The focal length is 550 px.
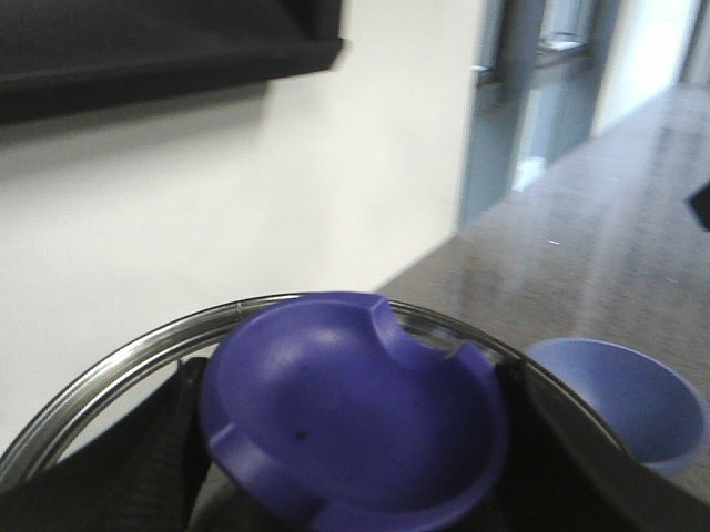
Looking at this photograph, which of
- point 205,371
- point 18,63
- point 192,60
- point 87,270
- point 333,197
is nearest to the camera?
point 205,371

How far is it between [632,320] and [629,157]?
0.68 metres

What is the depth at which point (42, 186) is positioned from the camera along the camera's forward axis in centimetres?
33.2

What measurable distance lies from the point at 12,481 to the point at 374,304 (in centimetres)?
10.3

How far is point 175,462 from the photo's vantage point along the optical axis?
0.09m

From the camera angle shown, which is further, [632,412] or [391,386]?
[632,412]

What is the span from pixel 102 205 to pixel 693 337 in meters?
0.62

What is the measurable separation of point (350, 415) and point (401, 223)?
606 mm

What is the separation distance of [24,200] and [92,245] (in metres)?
0.05

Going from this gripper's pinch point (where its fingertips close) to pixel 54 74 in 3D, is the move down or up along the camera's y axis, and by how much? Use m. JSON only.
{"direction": "up", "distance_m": 0.112}

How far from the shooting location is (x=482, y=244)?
823mm

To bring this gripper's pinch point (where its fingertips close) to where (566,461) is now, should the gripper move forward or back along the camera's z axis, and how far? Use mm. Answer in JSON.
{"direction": "back", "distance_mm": 38}

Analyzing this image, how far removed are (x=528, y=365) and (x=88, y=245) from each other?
0.30m

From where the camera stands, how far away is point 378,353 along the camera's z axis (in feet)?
0.42

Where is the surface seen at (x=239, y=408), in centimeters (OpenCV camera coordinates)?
(-2.3, 3.2, 10.6)

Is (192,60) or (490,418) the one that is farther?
(192,60)

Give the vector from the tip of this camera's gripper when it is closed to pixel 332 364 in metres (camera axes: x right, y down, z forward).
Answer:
(-0.005, -0.006, 0.009)

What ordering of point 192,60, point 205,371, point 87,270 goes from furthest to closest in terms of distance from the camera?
point 87,270
point 192,60
point 205,371

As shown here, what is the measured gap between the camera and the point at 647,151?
4.126ft

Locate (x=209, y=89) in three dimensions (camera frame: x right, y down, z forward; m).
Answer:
(-0.091, -0.096, 0.340)

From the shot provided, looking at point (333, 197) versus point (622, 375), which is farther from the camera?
point (333, 197)

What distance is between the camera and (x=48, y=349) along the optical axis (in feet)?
1.18

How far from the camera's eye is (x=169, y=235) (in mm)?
416

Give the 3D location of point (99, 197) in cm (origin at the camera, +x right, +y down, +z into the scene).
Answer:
(-16.9, -3.0, 36.3)

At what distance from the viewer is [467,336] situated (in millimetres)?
198

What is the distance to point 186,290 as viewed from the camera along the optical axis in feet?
1.46

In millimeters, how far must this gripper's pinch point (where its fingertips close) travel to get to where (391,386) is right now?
10
